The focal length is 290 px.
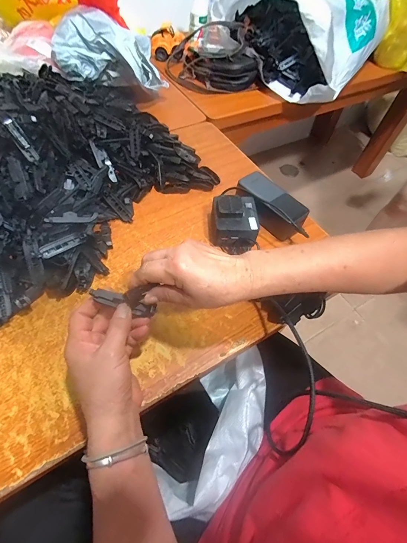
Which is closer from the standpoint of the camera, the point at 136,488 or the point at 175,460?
the point at 136,488

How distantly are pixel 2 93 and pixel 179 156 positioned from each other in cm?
31.1

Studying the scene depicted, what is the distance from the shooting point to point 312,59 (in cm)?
80.6

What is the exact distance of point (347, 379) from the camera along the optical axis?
1.036m

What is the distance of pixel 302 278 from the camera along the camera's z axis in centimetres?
31.0

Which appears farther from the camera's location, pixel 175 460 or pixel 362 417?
pixel 175 460

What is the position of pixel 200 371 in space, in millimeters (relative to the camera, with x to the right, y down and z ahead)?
(-4, 131, 379)

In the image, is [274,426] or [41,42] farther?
[41,42]

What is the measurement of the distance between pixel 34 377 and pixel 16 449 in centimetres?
7.6

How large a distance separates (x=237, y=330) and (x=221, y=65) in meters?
0.711

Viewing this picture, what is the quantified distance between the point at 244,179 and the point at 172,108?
1.259ft

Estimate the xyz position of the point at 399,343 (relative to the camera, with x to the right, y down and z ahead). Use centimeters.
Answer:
(70.9, 26.0, 104.5)

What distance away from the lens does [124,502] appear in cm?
24.7

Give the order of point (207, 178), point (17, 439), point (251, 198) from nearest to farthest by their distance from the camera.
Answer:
point (17, 439)
point (251, 198)
point (207, 178)

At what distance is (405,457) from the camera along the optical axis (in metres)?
0.224

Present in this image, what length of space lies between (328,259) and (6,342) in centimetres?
41.5

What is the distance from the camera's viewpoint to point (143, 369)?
37.6 centimetres

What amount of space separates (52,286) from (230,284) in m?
0.261

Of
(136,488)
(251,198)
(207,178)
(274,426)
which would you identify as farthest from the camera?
(207,178)

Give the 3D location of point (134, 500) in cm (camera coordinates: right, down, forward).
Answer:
(-6.0, 19.9, 25.1)

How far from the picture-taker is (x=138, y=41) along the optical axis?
712mm

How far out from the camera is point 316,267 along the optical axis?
1.015ft

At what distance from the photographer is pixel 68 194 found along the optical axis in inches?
18.62
